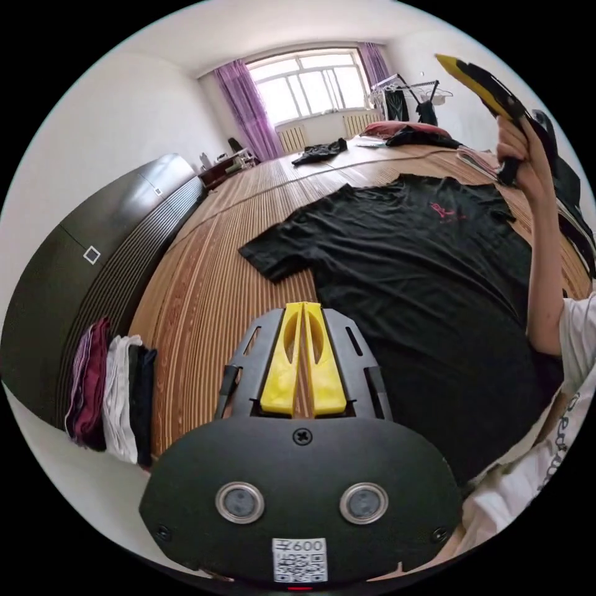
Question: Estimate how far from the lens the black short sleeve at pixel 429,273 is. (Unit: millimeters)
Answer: 341 mm

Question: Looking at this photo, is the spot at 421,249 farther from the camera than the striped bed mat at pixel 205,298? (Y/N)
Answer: N

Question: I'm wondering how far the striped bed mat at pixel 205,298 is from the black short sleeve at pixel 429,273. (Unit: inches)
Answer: 25 in

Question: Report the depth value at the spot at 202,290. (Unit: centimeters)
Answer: 57 cm

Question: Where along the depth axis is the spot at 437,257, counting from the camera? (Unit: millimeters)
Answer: 352 mm

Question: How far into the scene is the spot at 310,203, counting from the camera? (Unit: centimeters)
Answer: 62 cm

